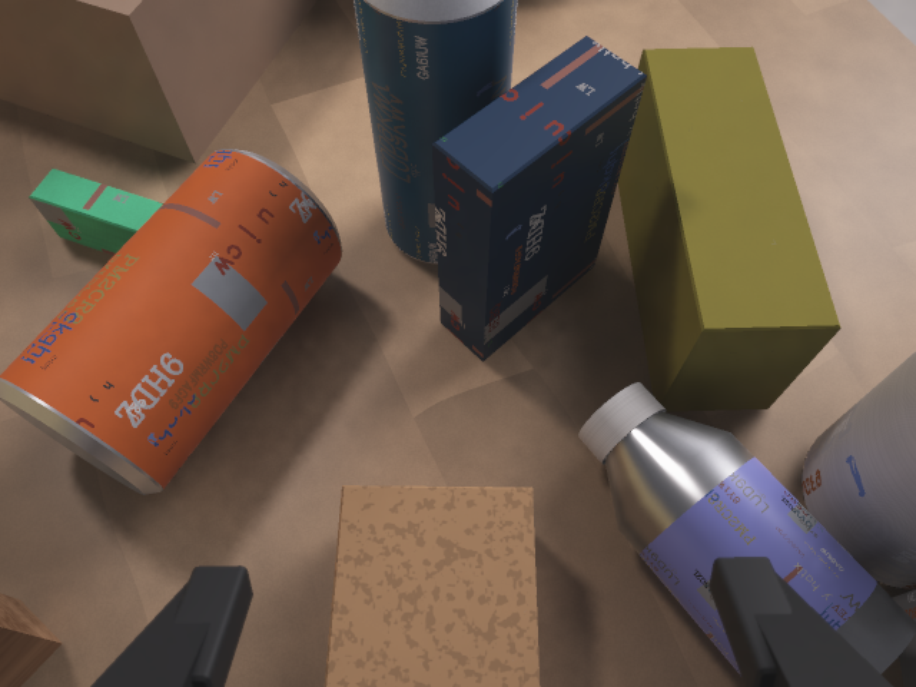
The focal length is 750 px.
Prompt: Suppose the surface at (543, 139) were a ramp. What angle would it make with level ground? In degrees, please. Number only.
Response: 1

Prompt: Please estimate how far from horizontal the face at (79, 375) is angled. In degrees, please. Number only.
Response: 11

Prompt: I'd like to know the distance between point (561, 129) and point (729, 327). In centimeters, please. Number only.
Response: 8.4

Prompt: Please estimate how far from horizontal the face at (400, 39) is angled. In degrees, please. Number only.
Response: 90

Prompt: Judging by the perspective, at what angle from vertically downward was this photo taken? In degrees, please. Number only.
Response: 28

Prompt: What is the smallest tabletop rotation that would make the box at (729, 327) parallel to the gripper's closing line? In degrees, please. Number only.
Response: 89

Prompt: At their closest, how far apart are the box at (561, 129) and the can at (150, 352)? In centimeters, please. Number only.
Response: 4.3

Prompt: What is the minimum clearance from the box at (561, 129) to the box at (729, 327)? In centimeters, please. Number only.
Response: 1.6

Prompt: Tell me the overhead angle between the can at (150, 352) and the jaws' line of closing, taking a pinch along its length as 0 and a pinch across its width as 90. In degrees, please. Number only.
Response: 60

